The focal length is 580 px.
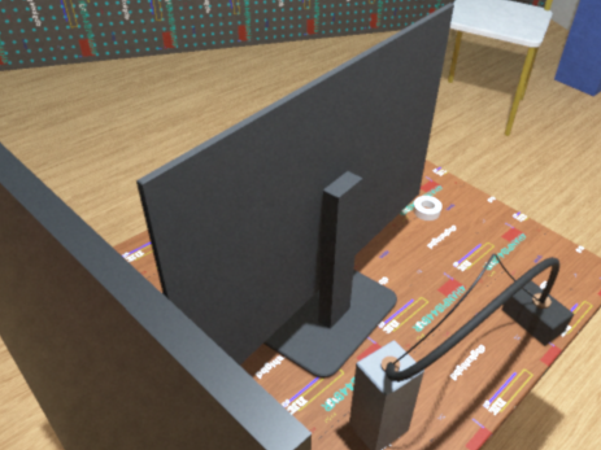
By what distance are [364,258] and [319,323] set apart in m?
0.183

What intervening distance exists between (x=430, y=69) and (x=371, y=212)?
9.33 inches

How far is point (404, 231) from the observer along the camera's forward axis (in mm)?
1121

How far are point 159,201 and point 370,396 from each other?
36.4 cm

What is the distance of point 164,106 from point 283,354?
2.101m

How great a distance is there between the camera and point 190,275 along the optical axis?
61.2 centimetres

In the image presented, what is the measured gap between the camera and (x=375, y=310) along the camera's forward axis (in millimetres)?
954

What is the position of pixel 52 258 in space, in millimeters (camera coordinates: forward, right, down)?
(402, -161, 23)

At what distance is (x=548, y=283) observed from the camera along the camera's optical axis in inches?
33.81

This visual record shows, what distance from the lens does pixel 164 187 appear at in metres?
0.527

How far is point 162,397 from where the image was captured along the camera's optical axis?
1.185 feet

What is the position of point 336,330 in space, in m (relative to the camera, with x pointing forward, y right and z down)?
(0.924, 0.060, 0.170)

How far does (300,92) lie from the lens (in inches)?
24.82

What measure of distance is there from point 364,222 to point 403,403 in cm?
30.7

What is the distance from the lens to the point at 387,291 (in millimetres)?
987

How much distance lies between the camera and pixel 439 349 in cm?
60.8

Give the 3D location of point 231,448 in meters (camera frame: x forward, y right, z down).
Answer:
(0.301, -0.035, 0.116)
